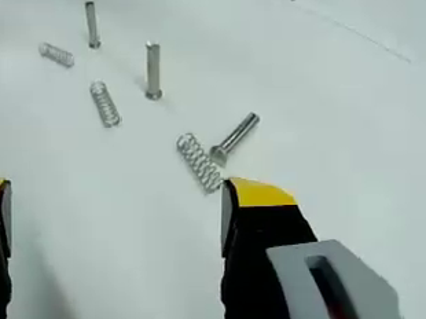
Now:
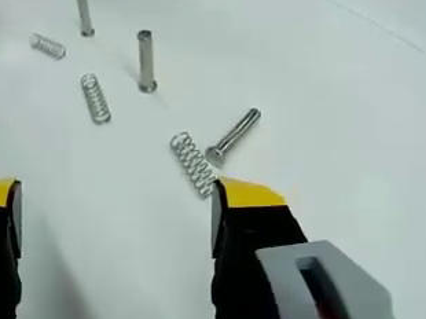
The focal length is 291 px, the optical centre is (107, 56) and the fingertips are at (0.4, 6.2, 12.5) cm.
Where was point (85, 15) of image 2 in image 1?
[93, 28]
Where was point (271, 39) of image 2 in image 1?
[268, 52]
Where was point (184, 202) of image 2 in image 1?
[190, 201]
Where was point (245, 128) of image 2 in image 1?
[244, 131]
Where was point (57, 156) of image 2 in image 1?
[68, 156]
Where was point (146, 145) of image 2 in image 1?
[153, 148]
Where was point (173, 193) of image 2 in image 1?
[179, 193]
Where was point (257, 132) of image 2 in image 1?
[256, 135]
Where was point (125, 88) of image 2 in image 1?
[133, 95]
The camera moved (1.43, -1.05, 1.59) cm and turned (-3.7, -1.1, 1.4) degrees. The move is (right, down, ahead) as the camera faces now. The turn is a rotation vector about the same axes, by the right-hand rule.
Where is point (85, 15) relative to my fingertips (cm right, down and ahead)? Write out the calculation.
Match in image 1: (93, 28)
Lens distortion: small
With the camera's turn undone = (93, 28) rotated by (3.7, 1.1, -1.4) degrees = (98, 9)
Parallax in x = 98 − 85 = 13 px
Pixels from centre = 98 − 107 = -9 px
Depth = (focal length × move right − pixels from centre × move ahead) ÷ parallax = (291 × 1.43 − (-9) × 1.59) ÷ 13 = (416.13 − (-14.31)) ÷ 13 = 430.44 ÷ 13 = 33.1 cm
Right of the camera = (x − centre x) × depth ÷ focal length = (85 − 107) × 33.1 ÷ 291 = -2.5 cm
Down from the camera = (y − centre y) × depth ÷ focal length = (15 − 56) × 33.1 ÷ 291 = -4.7 cm
Offset = (right, down, depth) − fingertips = (-2.5, -4.7, 33.1) − (0.4, 6.2, 12.5) = (-2.9, -10.9, 20.6) cm
Is that point where the fingertips would close? no
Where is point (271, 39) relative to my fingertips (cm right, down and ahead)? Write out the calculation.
Match in image 1: (268, 52)
Lens distortion: too large to triangulate
Estimated depth ≈ 29.4 cm
Right of the camera ≈ 18.7 cm
Down from the camera ≈ -2.0 cm
Offset = (right, down, depth) − fingertips = (18.7, -2.0, 29.4) − (0.4, 6.2, 12.5) = (18.3, -8.2, 16.9) cm
Is that point where the fingertips would close? no
